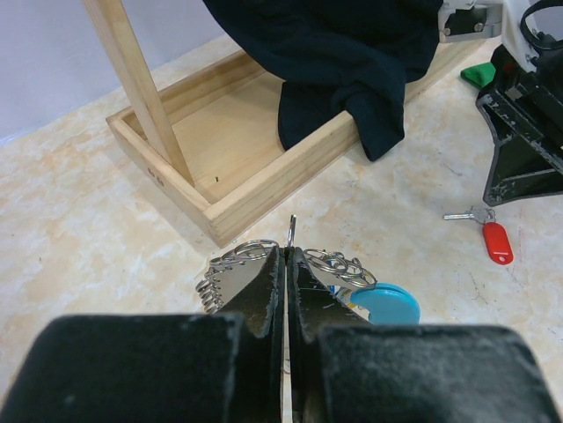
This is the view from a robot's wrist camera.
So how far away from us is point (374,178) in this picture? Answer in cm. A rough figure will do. 41 cm
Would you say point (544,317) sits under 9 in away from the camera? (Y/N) N
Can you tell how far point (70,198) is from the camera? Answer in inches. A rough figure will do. 17 in
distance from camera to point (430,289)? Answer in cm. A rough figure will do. 32 cm
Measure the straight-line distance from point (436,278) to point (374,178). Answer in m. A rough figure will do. 0.14 m
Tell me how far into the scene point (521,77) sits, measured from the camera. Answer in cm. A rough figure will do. 22 cm
